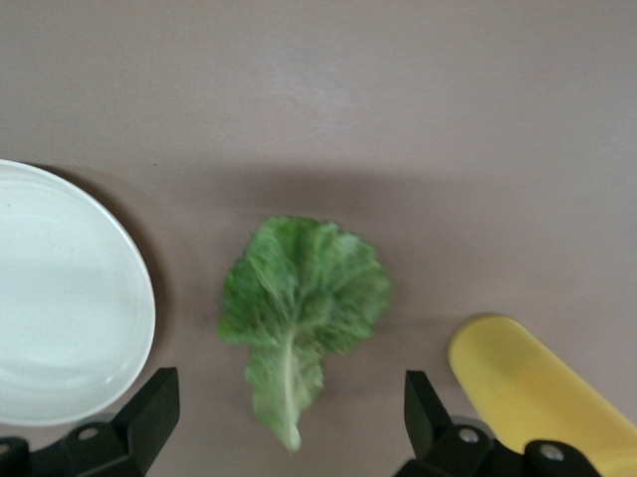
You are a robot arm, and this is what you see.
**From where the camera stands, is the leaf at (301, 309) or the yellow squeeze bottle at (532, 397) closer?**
The yellow squeeze bottle.

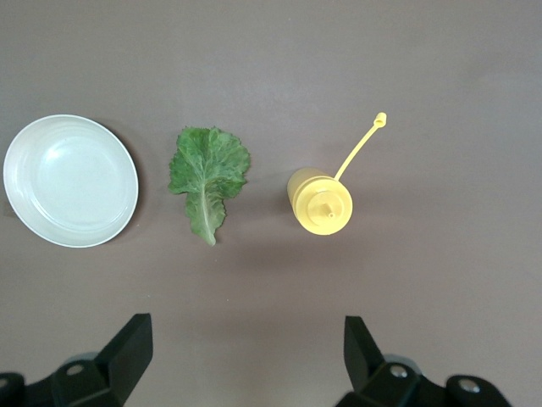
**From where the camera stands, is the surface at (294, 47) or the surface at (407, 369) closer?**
The surface at (407, 369).

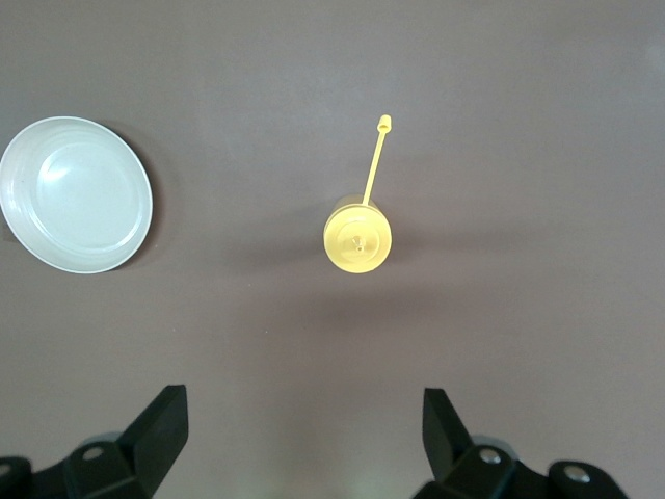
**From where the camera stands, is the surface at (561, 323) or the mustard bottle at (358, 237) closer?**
The mustard bottle at (358, 237).

